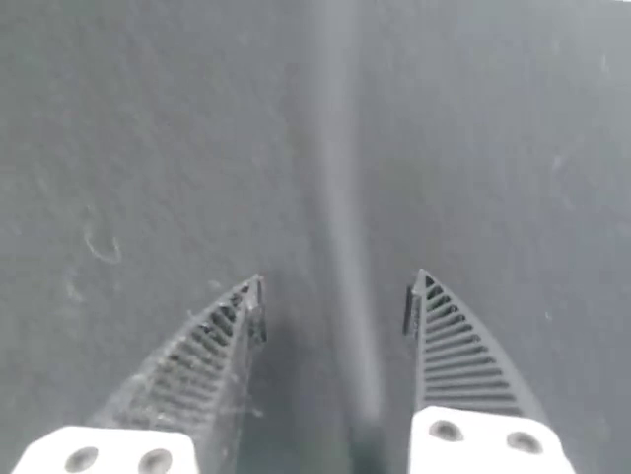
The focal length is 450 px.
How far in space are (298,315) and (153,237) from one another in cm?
5.2

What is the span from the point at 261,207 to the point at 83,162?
57mm

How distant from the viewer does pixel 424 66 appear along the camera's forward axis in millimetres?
192

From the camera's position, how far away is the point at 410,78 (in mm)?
188

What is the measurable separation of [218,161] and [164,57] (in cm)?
3.9

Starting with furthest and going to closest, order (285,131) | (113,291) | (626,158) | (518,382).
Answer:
(626,158) > (285,131) > (113,291) > (518,382)

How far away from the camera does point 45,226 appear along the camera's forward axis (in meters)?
0.135

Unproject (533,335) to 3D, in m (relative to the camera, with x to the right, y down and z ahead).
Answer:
(0.082, 0.038, 0.164)

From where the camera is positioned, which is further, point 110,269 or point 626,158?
point 626,158

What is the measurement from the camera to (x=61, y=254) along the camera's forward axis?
0.440 feet

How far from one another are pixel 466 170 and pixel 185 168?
11.0cm

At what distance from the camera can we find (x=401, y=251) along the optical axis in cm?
16.2

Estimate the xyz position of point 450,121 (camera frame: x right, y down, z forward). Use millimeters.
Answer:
(59, -45, 188)

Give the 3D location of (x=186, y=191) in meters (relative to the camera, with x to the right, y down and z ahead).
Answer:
(-0.040, -0.013, 0.146)

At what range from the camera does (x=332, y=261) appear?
0.154m

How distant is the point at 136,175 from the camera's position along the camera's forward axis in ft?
0.471

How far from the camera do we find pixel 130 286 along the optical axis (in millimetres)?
136

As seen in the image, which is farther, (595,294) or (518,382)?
(595,294)

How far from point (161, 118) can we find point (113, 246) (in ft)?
0.146

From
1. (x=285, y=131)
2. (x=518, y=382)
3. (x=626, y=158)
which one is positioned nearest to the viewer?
(x=518, y=382)

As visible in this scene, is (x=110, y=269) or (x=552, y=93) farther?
(x=552, y=93)

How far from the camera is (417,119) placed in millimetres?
183

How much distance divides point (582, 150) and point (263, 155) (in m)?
0.147
